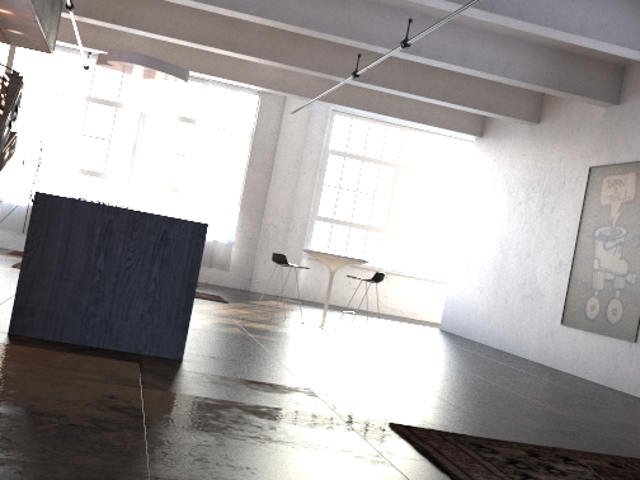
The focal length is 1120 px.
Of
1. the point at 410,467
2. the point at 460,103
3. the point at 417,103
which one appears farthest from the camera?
the point at 417,103

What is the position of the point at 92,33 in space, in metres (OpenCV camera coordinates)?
(-3.57, -3.27, 18.57)

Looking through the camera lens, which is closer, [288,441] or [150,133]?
[288,441]

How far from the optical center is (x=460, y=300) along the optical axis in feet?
62.7

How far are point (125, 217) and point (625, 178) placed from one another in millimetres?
7442

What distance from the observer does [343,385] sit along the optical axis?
8095 millimetres

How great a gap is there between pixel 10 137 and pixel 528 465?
9.97ft

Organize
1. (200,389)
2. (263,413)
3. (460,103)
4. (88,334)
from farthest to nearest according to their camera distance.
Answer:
(460,103)
(88,334)
(200,389)
(263,413)

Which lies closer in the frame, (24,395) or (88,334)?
(24,395)

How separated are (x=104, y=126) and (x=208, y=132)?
187 centimetres

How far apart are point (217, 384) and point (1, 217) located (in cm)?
1475

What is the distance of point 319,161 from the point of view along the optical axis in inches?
865

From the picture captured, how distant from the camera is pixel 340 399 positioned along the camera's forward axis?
7.25 metres

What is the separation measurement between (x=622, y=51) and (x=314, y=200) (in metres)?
11.6

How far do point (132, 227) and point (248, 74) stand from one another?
37.4 ft

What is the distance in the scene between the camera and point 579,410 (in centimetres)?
924

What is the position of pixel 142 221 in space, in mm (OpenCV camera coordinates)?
(-1189, -123, 7883)

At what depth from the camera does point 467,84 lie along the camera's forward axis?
16.6 metres

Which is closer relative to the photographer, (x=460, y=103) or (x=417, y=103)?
(x=460, y=103)

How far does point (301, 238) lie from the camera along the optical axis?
864 inches

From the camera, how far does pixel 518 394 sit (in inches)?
386

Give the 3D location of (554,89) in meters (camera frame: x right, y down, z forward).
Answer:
(2.91, -1.88, 13.84)

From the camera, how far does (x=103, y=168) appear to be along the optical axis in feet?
70.4
